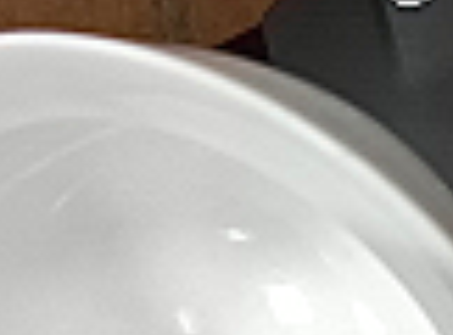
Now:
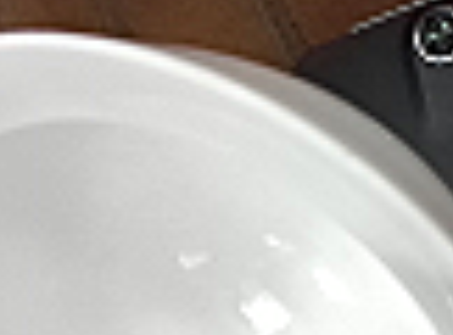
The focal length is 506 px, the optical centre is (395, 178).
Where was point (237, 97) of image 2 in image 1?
on the gripper
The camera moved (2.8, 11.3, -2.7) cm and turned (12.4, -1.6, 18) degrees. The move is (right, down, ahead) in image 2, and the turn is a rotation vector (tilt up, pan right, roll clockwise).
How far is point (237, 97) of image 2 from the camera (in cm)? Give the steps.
Match in image 1: it moves with the camera, so can't triangulate
Estimated depth ≈ 10.6 cm
